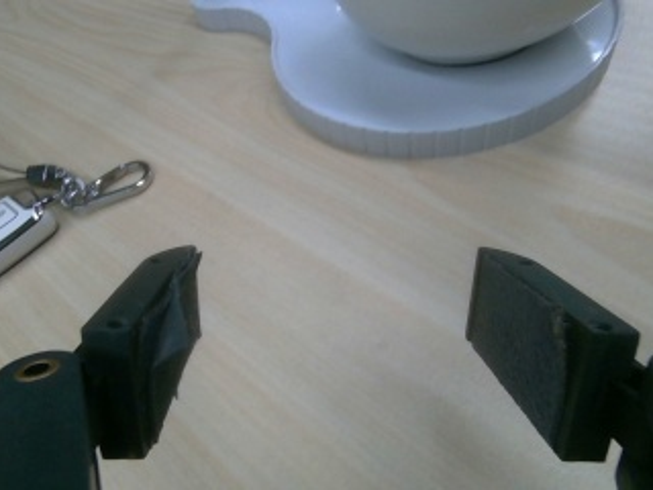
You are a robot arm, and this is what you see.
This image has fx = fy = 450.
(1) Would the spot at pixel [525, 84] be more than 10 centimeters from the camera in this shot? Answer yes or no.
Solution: yes
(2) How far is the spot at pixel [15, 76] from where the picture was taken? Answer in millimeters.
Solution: 312 millimeters
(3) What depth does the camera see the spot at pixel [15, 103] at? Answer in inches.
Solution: 11.5 inches
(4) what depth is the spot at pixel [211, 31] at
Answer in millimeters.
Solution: 295 millimeters
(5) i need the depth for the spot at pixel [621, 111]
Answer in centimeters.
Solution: 20.0 centimeters
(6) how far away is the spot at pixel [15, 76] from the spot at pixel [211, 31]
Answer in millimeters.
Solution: 156 millimeters
